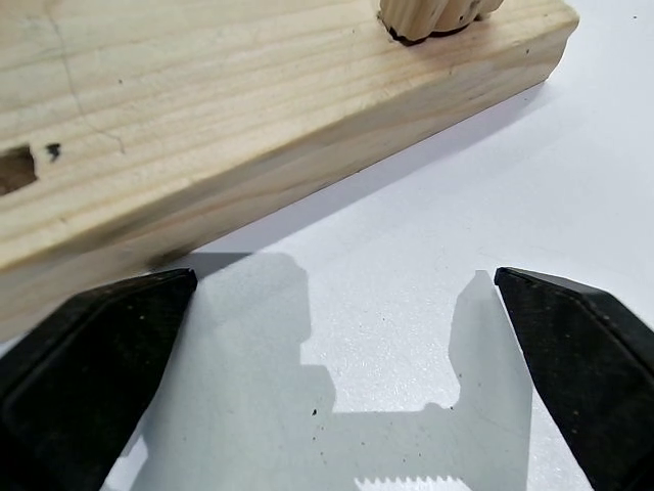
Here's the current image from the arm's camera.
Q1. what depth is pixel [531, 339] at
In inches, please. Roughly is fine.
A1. About 3 inches

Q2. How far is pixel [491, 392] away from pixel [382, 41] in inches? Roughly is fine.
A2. About 5 inches

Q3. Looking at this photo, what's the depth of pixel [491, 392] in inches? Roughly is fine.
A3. About 4 inches

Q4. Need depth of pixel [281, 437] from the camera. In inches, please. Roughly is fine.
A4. About 3 inches

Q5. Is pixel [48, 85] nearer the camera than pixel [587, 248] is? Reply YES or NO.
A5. YES

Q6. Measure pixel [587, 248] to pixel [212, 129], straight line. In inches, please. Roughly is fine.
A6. About 5 inches

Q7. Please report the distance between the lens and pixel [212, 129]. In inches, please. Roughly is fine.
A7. About 3 inches

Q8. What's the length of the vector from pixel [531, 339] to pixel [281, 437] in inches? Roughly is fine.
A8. About 3 inches

